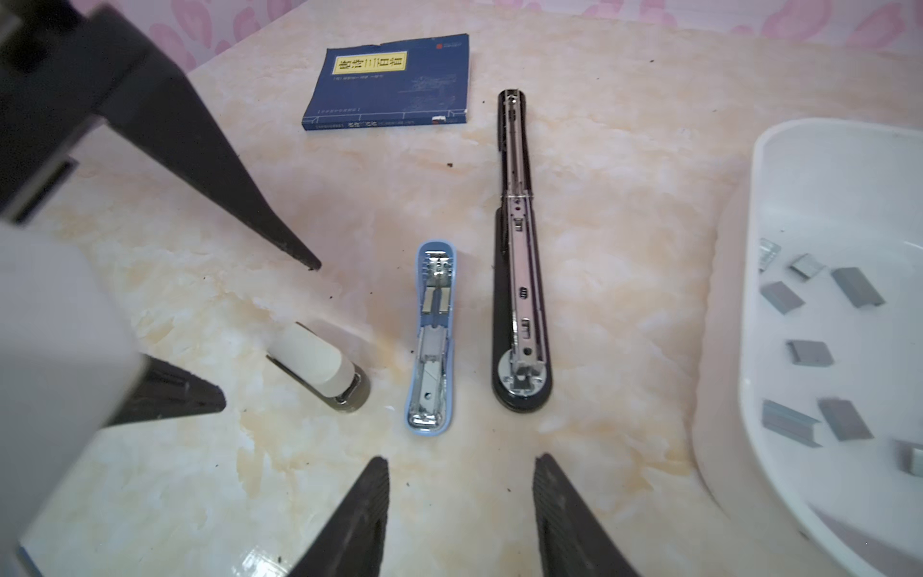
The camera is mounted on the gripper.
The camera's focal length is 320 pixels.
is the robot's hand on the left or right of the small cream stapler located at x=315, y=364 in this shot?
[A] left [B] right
[B]
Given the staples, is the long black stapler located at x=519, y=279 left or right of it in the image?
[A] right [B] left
[B]
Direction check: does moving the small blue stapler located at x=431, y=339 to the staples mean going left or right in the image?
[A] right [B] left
[A]
